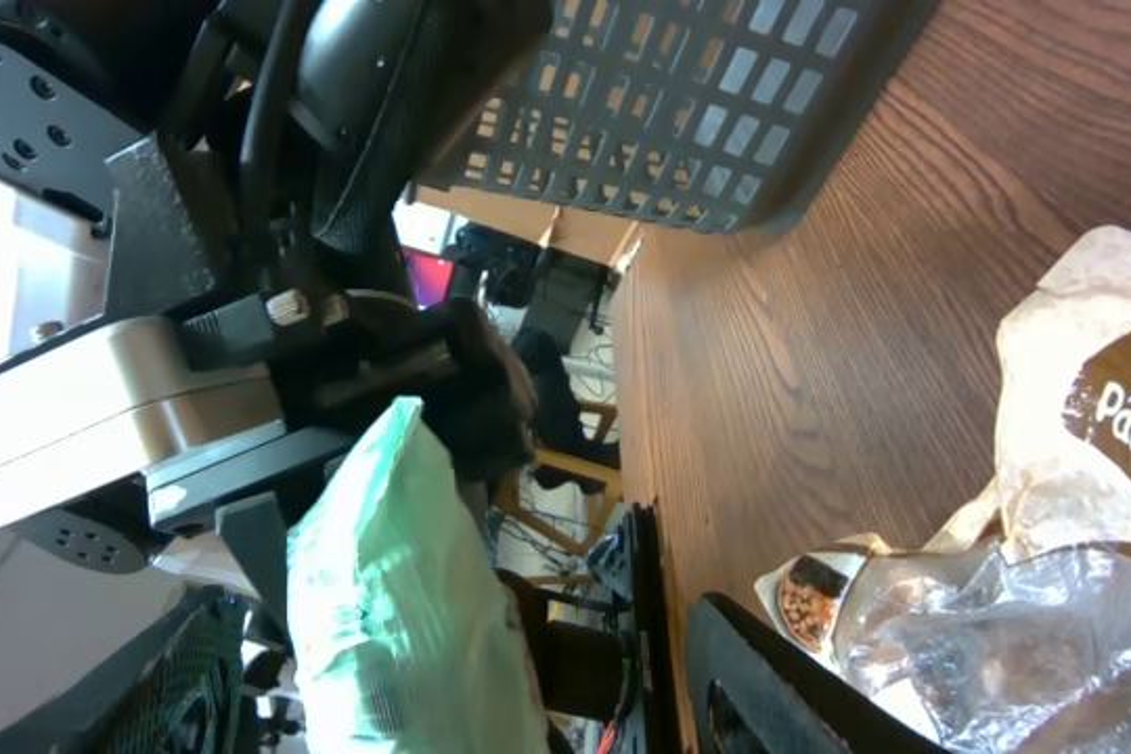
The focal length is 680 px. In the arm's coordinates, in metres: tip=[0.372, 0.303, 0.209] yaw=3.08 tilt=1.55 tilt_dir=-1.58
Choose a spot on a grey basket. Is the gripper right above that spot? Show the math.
Grey basket: pixel (677, 118)
Going straight down, the gripper lands: right of the image
Offset right in the image ≈ 0.057 m (measured in the arm's xy plane; from this camera angle, the point appears left of the landing spot)
Offset up in the image ≈ 0.401 m
Image right, in the arm's axes = (cos(yaw), sin(yaw)) = (cos(3.08), sin(3.08)) = (-0.998, 0.062)
Image up, in the arm's axes = (-sin(yaw), cos(yaw)) = (-0.062, -0.998)
Move = offset right × image right + offset up × image up = 0.057 × (-0.998, 0.062) + 0.401 × (-0.062, -0.998) = (-0.082, -0.397) m
New position = tip + move = (0.372, 0.303) + (-0.082, -0.397) = (0.290, -0.094) m
Distance to move = √((-0.082)² + (-0.397)²) = 0.405 m
Lined up (within 0.02 m)? 0.405 ≥ 0.02, so no
